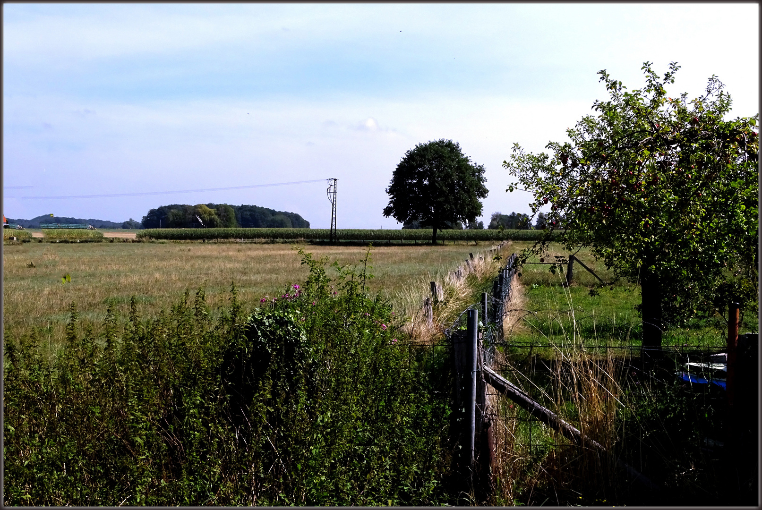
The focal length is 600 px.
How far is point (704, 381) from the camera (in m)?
4.625
